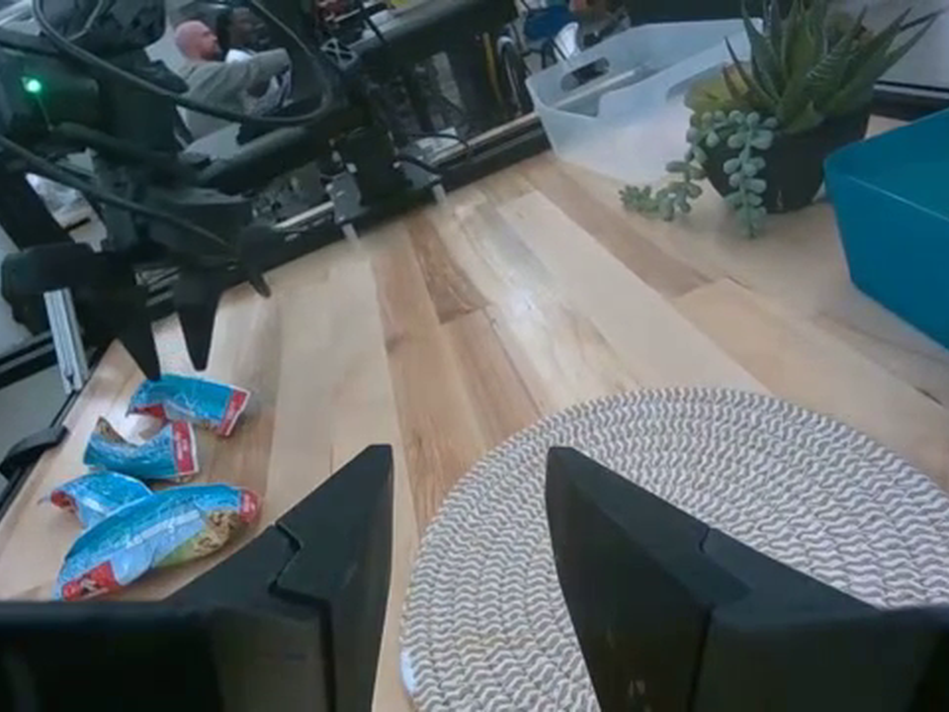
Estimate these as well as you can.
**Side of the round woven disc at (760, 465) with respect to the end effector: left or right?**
Right.

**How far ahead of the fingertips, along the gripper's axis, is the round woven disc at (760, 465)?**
12.4 cm.

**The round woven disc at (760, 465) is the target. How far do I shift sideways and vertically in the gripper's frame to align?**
12.6 cm to the right / 7.0 cm down.

